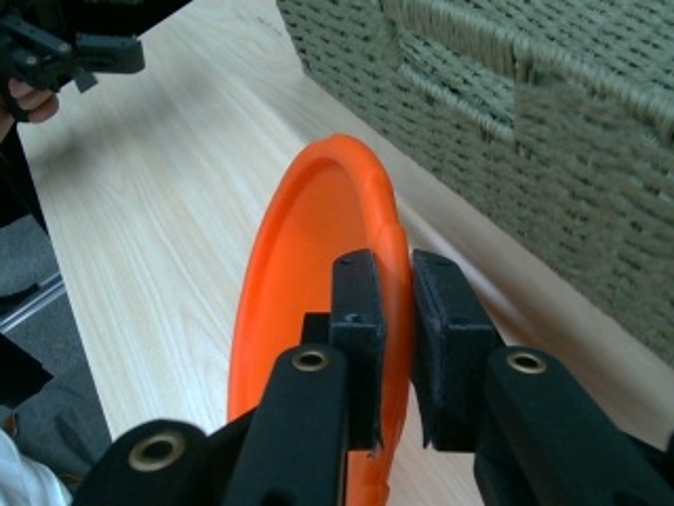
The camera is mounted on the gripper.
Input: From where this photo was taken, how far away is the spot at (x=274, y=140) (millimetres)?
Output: 357
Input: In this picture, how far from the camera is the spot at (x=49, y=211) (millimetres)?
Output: 397
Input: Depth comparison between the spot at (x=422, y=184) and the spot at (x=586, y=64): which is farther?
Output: spot at (x=422, y=184)
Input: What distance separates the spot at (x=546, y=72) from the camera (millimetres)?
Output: 156
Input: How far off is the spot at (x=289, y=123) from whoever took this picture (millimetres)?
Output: 361
